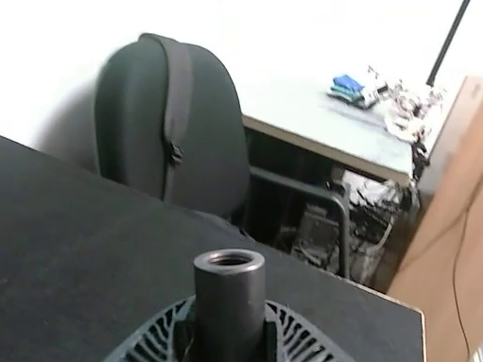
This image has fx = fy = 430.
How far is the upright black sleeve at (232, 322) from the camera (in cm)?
11.4
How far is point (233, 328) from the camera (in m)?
0.113
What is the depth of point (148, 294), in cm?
32.5
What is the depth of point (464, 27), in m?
1.581
